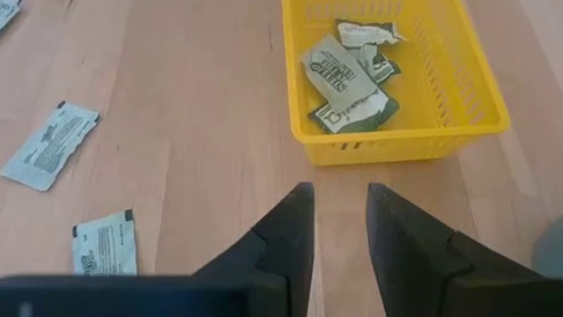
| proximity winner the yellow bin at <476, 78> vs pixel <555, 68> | The yellow bin at <476, 78> |
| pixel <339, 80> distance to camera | 25.1 centimetres |
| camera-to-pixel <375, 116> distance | 24.2 centimetres |
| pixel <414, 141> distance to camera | 19.5 centimetres |
